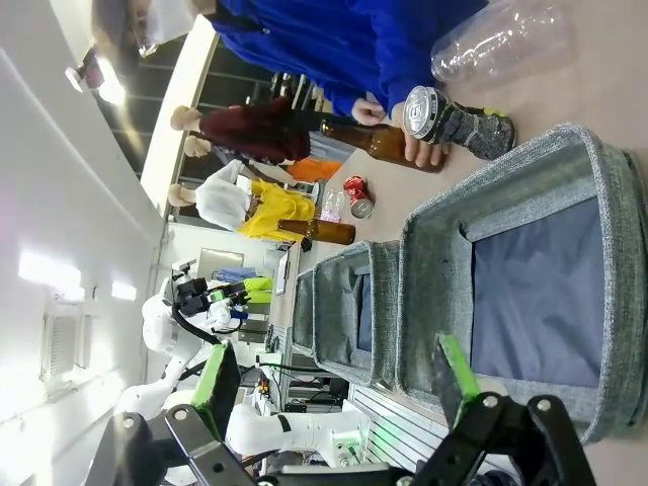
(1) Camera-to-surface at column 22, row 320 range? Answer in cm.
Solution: 180cm
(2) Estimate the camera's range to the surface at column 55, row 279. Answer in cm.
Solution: 226cm
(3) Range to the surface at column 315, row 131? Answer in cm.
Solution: 230cm
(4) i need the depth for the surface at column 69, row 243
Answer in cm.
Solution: 247cm
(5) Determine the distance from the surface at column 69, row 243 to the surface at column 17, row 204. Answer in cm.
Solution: 81cm
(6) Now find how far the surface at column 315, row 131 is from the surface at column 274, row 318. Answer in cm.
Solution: 153cm
